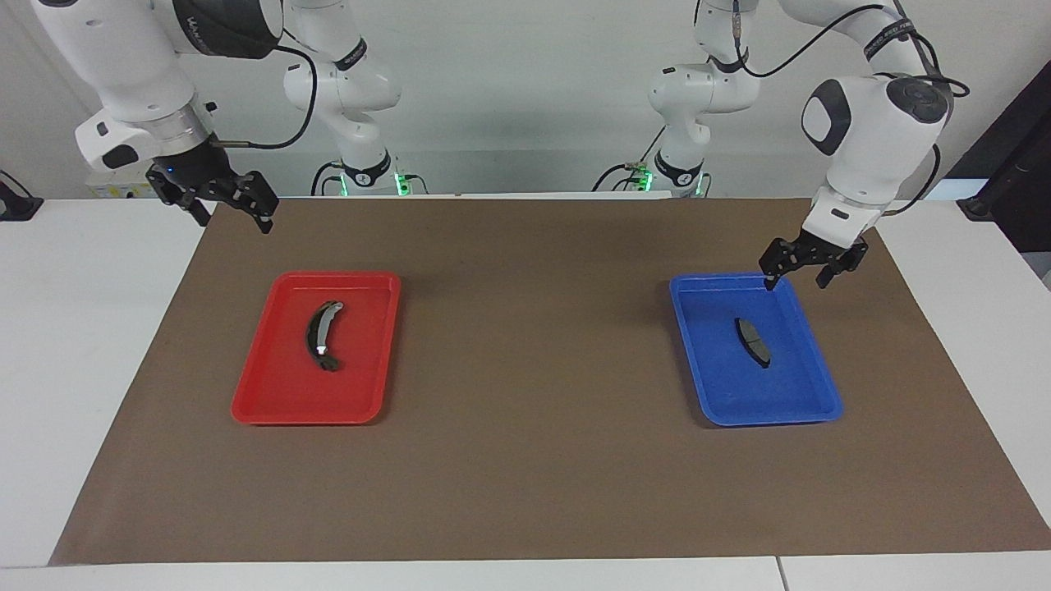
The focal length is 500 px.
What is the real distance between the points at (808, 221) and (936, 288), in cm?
70.7
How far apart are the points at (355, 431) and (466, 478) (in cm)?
21.8
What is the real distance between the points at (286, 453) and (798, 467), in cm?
89.1
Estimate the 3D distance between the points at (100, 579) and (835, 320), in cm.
137.4
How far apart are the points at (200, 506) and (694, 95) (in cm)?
123.3
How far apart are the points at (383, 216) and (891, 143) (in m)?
0.985
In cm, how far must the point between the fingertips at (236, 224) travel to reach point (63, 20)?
32.1
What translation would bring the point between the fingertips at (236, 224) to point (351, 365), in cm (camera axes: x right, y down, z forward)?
7.9, 23.7, 24.8
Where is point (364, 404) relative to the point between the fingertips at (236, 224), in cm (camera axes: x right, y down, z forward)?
12.1, 30.1, 19.9
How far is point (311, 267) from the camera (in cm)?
111.0
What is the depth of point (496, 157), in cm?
191.7
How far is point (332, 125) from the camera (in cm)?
115.5
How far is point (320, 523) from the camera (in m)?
0.811
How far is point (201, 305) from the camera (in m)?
1.043
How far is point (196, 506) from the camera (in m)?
0.822
